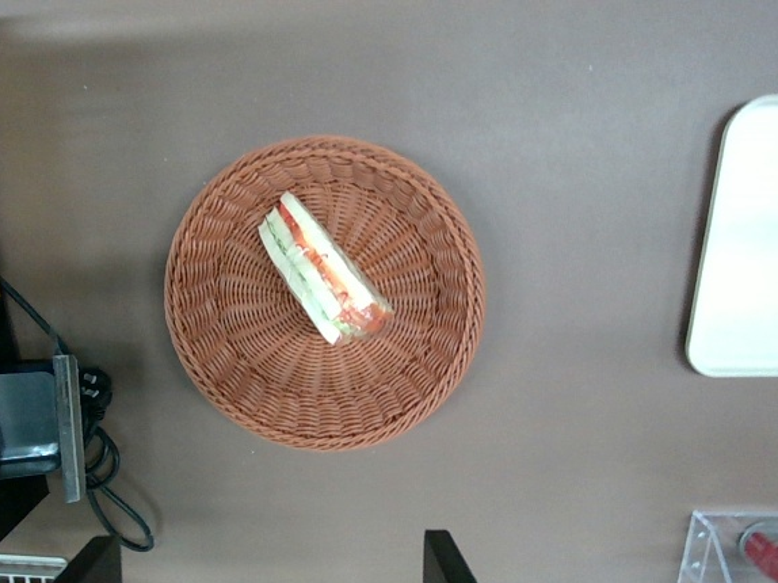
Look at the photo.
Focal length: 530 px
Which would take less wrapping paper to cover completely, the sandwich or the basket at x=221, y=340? the sandwich
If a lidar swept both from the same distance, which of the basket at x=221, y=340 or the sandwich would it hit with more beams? the basket
